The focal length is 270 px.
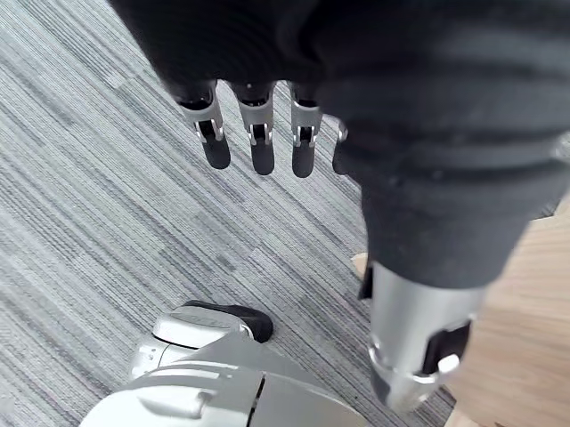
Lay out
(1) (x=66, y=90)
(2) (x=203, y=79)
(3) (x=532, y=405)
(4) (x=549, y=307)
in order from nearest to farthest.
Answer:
(2) (x=203, y=79) → (4) (x=549, y=307) → (3) (x=532, y=405) → (1) (x=66, y=90)

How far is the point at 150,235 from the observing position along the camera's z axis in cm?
56.3

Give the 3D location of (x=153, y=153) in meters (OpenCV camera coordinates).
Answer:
(-0.309, -0.149, 0.599)

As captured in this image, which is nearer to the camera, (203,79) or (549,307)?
(203,79)

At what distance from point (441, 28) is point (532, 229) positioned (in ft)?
0.918

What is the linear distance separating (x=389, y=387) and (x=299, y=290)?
1.744 ft

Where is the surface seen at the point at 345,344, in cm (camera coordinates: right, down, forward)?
(11.5, 27.8, 60.9)

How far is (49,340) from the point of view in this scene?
19.15 inches

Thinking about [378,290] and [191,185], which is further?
[191,185]

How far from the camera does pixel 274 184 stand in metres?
0.653

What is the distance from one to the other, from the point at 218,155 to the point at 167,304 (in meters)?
0.462

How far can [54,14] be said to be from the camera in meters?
0.609

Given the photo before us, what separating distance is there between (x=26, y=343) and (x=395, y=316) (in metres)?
0.677

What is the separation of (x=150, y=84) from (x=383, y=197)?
2.461 feet

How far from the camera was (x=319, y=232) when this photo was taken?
653mm

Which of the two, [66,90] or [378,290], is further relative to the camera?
[66,90]

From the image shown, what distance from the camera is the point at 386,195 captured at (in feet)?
0.138

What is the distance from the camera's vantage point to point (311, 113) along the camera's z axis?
12.6 cm

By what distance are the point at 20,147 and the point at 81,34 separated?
11.66 inches

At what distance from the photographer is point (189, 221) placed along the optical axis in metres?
0.587

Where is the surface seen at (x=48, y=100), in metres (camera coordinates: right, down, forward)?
(-0.518, -0.256, 0.570)

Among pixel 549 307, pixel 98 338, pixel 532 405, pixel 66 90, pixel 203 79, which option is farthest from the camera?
pixel 66 90

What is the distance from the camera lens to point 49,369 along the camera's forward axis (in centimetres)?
47.8
